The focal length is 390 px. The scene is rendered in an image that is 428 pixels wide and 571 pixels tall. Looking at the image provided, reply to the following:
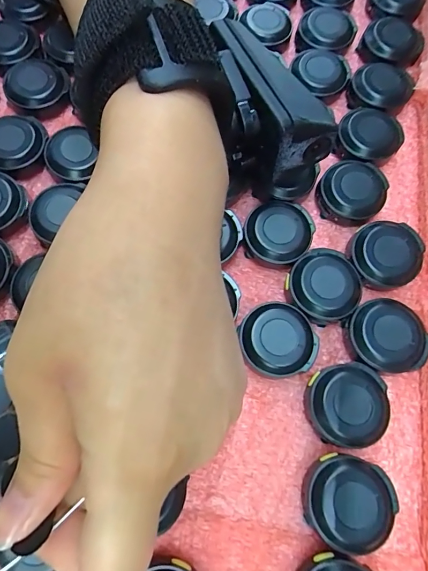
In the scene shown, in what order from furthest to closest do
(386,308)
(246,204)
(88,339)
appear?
(246,204) > (386,308) > (88,339)

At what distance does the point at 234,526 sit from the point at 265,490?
16mm

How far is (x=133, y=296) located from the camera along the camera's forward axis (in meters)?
0.09

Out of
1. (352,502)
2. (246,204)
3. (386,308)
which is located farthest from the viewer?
(246,204)

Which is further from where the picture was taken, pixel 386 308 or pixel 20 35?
pixel 20 35

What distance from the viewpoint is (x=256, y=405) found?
16.1 cm

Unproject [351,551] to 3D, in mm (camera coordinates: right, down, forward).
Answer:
(45, 87, 138)

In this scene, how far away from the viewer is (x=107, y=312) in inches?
3.53

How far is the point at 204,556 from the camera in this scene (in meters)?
0.14

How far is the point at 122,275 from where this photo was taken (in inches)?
3.61

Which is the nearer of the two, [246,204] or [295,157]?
[295,157]

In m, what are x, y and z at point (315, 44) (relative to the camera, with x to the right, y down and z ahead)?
(0.053, -0.126, 0.199)

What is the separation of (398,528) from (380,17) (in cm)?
23.7

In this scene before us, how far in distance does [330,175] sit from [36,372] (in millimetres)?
147

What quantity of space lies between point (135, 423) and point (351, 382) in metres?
0.09

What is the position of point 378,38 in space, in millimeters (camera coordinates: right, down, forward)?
(86, -129, 199)

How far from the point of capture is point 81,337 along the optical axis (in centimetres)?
9.0

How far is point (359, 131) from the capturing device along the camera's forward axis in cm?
18.2

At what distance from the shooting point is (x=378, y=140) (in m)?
0.18

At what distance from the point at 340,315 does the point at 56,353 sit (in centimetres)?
11.2

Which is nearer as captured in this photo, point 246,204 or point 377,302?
point 377,302

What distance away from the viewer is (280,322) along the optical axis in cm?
15.7
